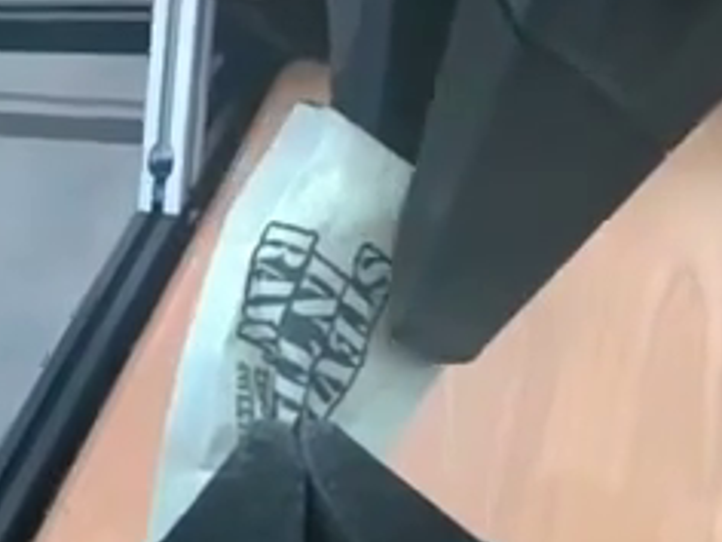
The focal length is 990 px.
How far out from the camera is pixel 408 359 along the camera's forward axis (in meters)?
0.12

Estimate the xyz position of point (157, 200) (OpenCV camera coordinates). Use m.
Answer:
(-0.084, -0.029, 0.403)

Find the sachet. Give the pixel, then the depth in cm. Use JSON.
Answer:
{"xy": [270, 402], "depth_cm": 11.6}

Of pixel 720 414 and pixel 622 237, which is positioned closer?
pixel 720 414

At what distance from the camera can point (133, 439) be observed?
1.071 ft

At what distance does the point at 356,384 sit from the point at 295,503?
1.43 inches

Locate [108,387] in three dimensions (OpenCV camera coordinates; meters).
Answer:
(-0.091, 0.042, 0.349)

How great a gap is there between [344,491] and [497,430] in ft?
0.76

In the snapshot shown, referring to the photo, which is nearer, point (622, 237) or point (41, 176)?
point (622, 237)

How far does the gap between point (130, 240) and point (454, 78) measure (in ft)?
0.95

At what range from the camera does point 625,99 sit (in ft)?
0.42

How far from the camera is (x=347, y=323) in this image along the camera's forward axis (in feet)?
0.40

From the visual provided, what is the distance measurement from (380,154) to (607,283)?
24.0cm

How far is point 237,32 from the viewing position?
0.44 meters

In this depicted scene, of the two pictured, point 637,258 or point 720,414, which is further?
point 637,258

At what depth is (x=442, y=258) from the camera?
0.12m

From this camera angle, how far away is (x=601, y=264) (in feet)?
1.18

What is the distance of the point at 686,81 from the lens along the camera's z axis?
132mm
